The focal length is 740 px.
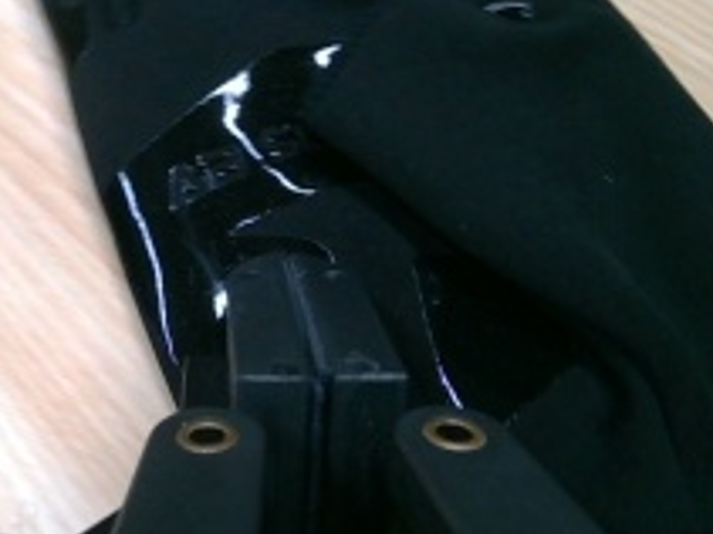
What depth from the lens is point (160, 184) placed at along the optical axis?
0.357 feet

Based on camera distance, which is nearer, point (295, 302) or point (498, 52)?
point (295, 302)

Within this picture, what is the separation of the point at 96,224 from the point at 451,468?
7.5 cm

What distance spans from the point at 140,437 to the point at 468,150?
0.222ft

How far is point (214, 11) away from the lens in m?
0.130

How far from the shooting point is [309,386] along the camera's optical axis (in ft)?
0.244

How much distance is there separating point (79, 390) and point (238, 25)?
6.9cm

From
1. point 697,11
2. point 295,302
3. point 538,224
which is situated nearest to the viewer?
point 295,302

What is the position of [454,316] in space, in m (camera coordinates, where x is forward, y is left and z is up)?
(0.108, -0.013, -0.007)

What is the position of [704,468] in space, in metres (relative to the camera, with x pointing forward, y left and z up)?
(0.101, -0.043, -0.025)

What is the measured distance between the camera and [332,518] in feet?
0.253

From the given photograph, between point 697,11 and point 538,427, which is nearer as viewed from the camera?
point 538,427

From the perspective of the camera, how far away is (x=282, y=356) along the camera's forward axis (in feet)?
0.254

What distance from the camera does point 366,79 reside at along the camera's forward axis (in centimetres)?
12.4

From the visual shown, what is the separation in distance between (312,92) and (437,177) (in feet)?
0.087

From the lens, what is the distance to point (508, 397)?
0.337 feet

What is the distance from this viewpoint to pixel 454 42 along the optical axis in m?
0.130

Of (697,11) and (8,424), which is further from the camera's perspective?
(697,11)

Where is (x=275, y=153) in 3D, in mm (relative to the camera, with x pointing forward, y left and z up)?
(118, 13, 18)

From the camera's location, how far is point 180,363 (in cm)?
10.5

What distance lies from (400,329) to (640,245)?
0.123ft

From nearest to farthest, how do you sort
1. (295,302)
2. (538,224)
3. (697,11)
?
1. (295,302)
2. (538,224)
3. (697,11)
